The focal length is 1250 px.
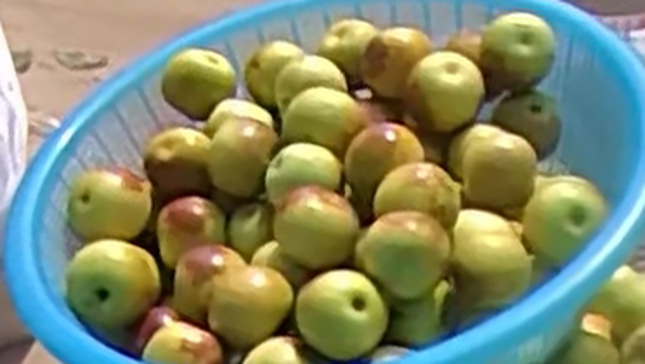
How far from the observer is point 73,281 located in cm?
51.9

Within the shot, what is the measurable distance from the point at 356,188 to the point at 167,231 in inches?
3.44

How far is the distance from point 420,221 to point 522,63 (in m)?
0.119

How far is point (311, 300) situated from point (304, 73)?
5.87 inches

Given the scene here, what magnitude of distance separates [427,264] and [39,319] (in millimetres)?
152

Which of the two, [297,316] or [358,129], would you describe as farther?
[358,129]

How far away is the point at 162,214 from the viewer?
1.837 feet

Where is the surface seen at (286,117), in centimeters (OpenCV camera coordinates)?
(-1.6, -2.9, 56.5)

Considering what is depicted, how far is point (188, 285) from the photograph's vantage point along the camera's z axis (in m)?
0.522

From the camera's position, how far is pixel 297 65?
58.9 centimetres

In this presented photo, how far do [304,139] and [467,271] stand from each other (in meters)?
0.108

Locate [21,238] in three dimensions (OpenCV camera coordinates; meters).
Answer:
(-0.126, 0.024, 0.524)

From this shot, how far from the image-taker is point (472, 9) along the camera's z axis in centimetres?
61.1

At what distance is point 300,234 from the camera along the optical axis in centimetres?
50.8

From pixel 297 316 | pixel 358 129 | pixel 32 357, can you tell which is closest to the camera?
pixel 297 316

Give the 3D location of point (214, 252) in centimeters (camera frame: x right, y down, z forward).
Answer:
(-4.5, 2.9, 52.3)

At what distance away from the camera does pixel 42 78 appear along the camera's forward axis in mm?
1284

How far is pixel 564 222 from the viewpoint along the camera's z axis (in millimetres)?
488

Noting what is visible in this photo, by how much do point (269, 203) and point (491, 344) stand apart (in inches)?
6.16

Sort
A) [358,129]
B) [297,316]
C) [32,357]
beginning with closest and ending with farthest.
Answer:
[297,316] < [358,129] < [32,357]

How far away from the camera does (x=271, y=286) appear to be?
0.498 m

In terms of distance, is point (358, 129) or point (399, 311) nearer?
point (399, 311)
